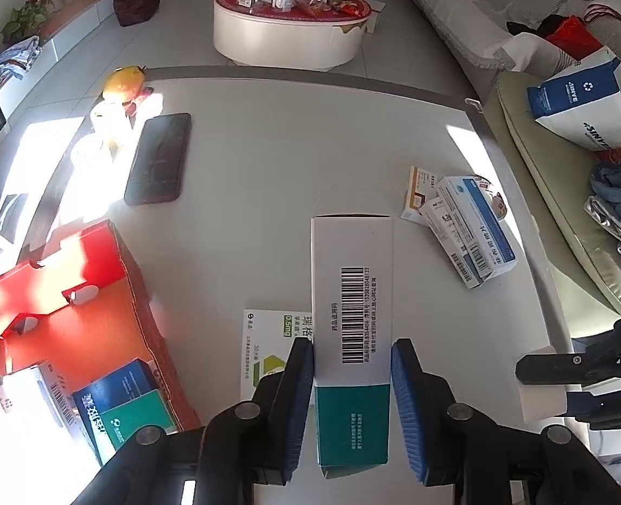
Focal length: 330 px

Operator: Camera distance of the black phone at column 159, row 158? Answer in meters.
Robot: 0.367m
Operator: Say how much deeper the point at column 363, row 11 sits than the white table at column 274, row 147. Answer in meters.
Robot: 0.773m
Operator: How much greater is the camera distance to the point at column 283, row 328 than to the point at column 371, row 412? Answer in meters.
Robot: 0.170m
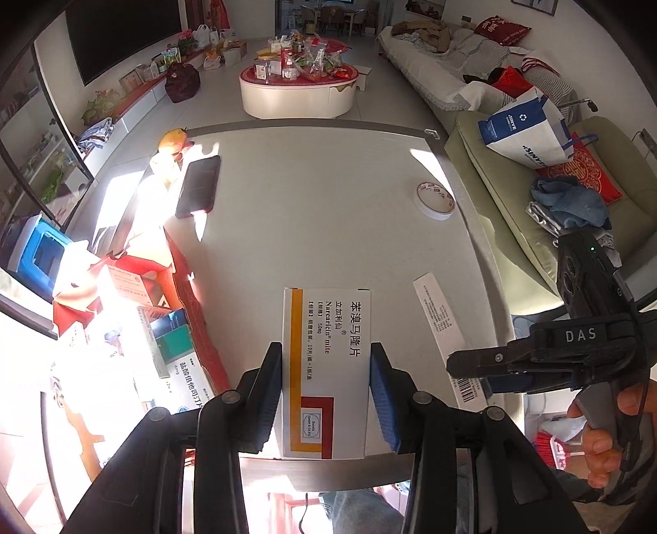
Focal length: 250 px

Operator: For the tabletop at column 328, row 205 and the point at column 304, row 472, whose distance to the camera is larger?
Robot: The tabletop at column 328, row 205
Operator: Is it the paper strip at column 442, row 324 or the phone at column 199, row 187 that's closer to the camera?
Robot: The paper strip
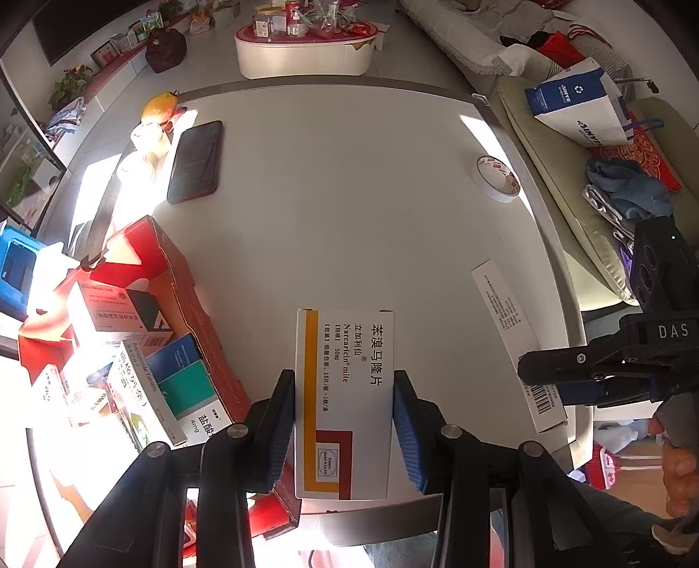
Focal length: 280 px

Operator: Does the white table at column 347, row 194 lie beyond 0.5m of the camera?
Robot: No
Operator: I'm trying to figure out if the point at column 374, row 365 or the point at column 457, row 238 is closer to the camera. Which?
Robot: The point at column 374, row 365
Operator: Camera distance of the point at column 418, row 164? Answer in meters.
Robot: 0.352m
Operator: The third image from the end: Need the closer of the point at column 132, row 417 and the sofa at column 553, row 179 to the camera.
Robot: The point at column 132, row 417
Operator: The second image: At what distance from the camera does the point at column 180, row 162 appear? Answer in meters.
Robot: 0.425m
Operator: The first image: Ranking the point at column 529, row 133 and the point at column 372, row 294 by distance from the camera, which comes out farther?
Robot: The point at column 529, row 133
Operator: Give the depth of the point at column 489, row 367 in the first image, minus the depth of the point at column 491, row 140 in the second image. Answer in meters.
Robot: -0.359m
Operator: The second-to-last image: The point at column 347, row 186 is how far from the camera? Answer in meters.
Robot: 0.415m
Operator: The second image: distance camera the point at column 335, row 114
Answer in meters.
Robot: 1.223m
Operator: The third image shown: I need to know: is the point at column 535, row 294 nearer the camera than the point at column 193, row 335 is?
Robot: No
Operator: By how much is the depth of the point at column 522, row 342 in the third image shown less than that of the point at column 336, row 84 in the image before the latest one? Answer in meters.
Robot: 0.827m
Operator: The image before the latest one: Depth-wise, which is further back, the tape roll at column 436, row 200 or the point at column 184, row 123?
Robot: The point at column 184, row 123
